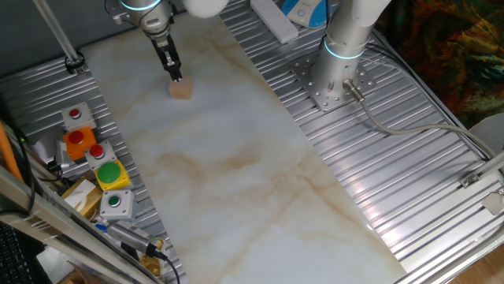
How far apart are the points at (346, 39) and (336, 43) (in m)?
0.038
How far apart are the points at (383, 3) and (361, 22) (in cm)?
7.0
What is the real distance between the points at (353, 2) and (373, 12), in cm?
7.4
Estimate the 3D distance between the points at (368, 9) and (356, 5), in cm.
4.0
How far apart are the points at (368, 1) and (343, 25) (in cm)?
10.6
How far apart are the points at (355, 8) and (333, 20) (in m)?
0.111
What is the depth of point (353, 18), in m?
0.947
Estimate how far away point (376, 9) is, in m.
0.925
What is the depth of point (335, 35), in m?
1.031
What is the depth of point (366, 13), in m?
0.929
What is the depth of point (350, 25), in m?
0.972
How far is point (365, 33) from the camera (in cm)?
100.7
